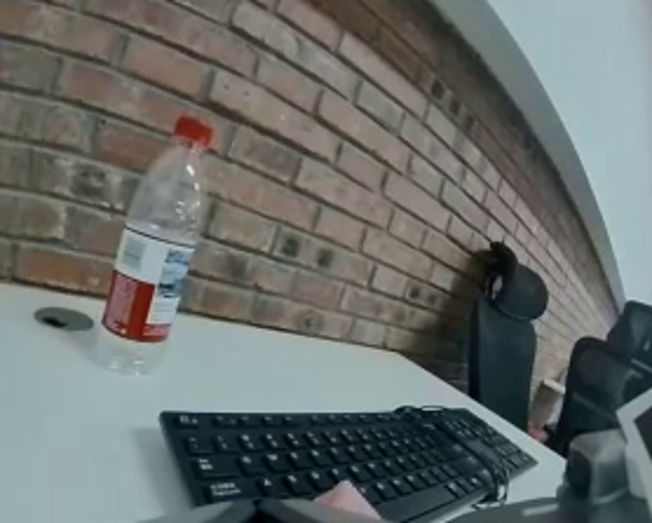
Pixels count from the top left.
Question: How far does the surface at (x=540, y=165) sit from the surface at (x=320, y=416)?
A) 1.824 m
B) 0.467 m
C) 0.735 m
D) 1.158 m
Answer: D

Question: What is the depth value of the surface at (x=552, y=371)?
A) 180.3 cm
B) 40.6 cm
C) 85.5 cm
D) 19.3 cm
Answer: A

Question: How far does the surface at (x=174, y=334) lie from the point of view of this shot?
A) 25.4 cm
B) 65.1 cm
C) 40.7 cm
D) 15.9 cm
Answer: C

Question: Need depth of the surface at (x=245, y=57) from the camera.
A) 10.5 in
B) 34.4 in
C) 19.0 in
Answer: C

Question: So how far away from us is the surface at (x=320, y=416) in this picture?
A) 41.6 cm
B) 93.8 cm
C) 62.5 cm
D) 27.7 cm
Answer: D

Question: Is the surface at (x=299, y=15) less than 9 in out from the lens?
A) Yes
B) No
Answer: B

